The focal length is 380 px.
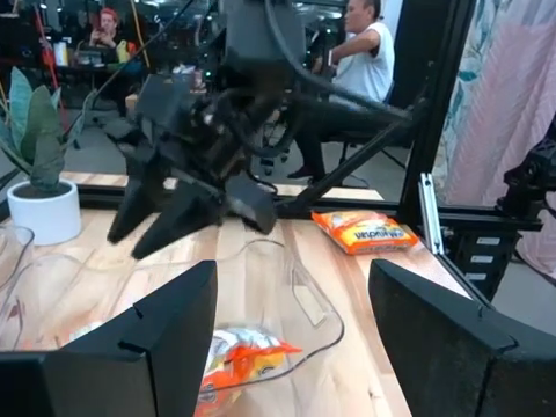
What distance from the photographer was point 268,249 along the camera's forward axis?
0.619 metres

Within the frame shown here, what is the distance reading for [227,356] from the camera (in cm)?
30.3

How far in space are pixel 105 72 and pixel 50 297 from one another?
355.4 cm

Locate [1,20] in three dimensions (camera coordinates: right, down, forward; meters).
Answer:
(-2.486, -1.694, 3.224)

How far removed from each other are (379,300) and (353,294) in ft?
1.458

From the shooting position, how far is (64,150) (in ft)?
1.717

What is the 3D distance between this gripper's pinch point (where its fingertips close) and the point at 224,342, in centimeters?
22.5

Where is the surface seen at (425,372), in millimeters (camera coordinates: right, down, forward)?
(31, 34, 79)

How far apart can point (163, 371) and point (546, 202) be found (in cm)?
92.6

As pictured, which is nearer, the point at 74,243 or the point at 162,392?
the point at 162,392

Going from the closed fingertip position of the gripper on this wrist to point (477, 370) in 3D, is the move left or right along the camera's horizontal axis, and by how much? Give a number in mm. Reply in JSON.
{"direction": "right", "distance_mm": 29}

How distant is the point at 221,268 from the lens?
1.808 ft

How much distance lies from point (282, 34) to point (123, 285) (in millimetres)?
372

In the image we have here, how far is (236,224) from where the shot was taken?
2.278ft

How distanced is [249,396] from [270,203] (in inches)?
7.63

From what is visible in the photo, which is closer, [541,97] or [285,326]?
[285,326]

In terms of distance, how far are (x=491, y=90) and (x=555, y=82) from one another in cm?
64.1

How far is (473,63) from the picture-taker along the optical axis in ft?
11.492

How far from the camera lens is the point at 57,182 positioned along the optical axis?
556mm

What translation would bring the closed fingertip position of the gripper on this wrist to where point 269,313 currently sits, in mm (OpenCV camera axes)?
(-16, 111, 359)

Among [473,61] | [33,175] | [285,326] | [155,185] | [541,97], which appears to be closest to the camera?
[155,185]

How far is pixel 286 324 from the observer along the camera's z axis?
17.91 inches

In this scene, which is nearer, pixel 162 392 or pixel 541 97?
pixel 162 392

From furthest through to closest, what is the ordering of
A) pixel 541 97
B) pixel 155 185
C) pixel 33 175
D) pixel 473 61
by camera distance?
pixel 473 61, pixel 541 97, pixel 33 175, pixel 155 185

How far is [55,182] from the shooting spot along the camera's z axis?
549 mm

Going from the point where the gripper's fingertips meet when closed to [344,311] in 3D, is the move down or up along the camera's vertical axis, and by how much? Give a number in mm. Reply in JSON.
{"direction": "down", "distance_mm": 114}

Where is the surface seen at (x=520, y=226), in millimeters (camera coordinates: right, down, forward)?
(499, 37, 794)
